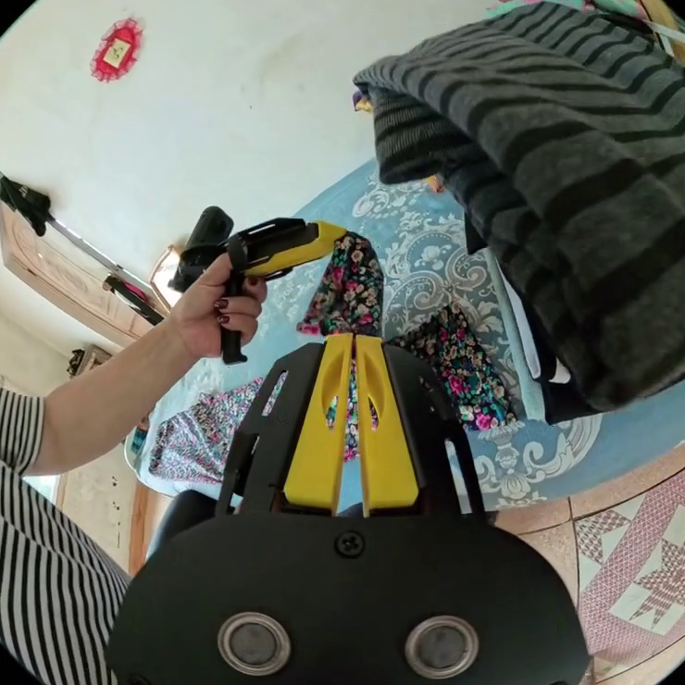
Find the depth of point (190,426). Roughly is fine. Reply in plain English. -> From the viewpoint of this photo, point (190,426) is 80 cm away.
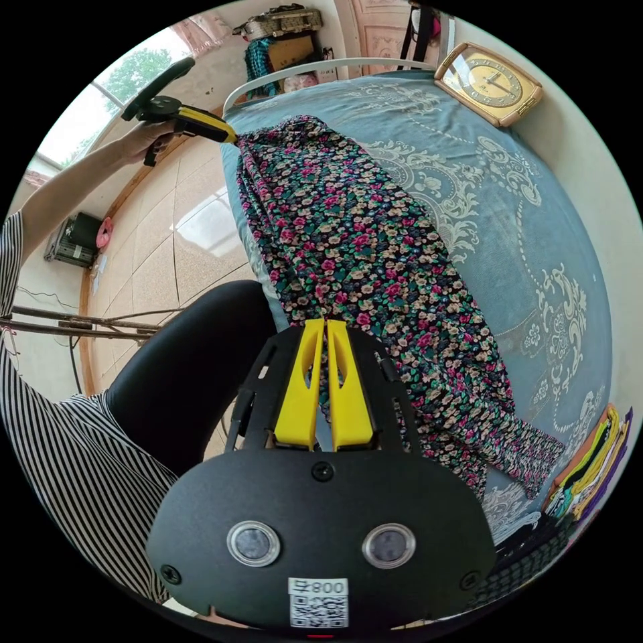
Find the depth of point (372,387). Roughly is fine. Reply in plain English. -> From the viewpoint of this photo, point (372,387) is 8 cm away.
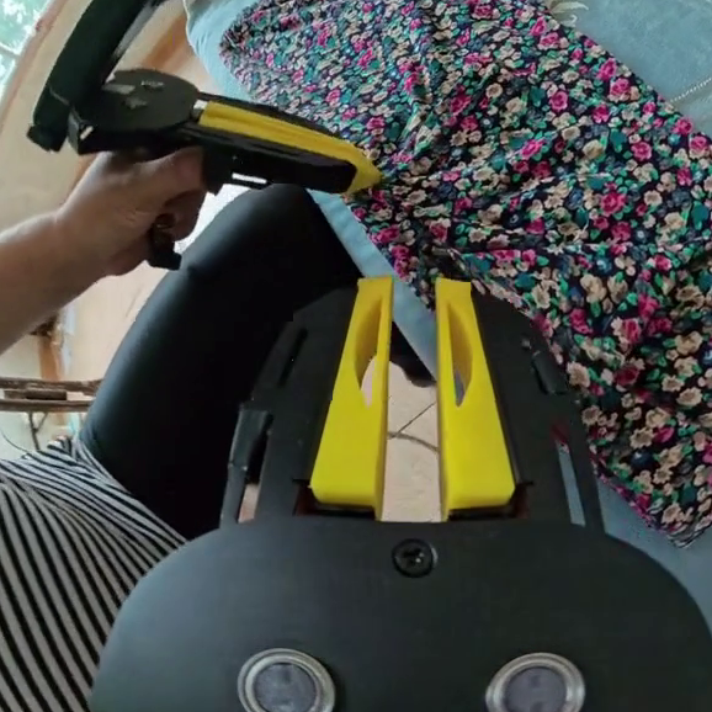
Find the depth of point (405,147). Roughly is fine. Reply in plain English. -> From the viewpoint of this photo, point (405,147) is 29 cm away.
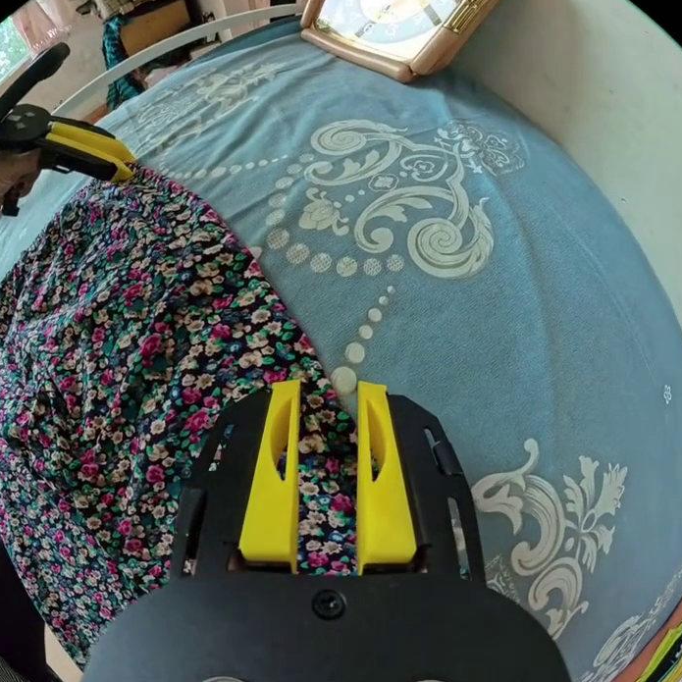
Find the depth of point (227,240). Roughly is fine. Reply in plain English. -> From the viewpoint of this photo, point (227,240) is 19 cm away.
